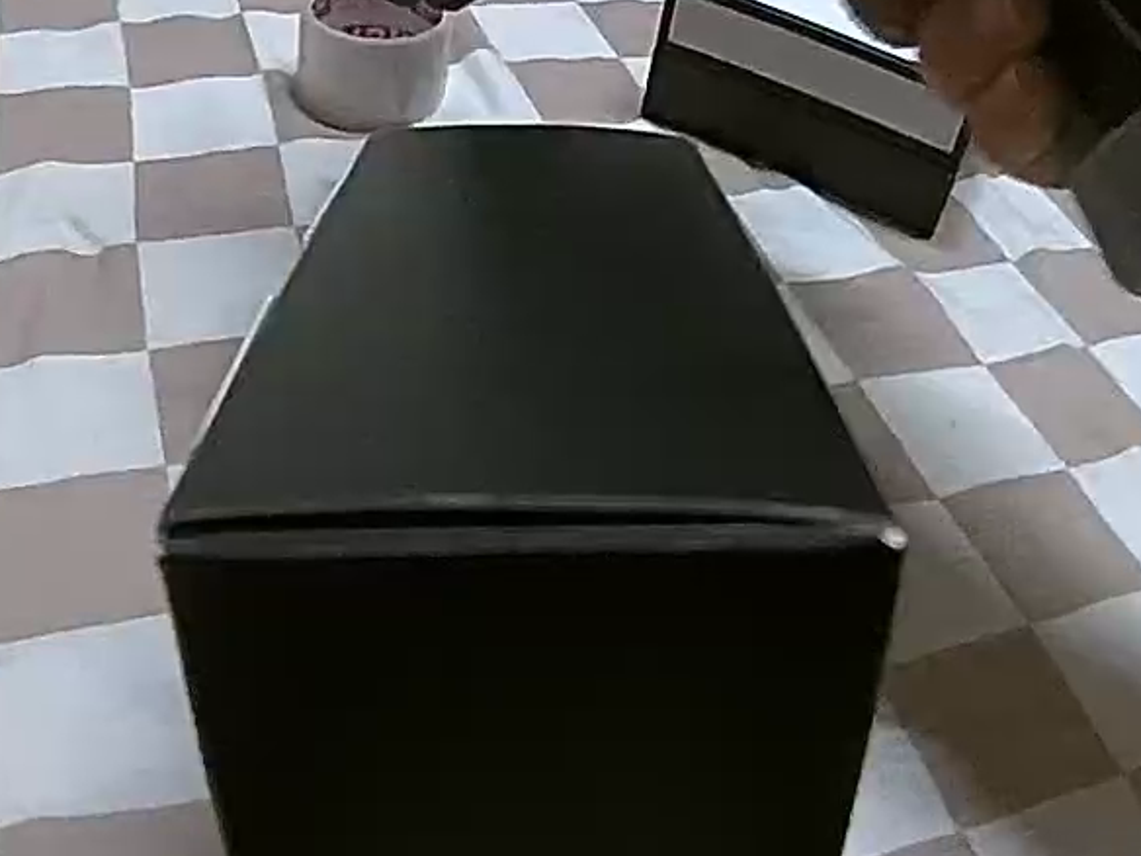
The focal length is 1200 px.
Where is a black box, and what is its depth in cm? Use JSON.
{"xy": [528, 526], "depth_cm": 6.8}
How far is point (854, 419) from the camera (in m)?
0.267
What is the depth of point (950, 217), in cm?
32.9
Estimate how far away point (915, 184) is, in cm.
31.1
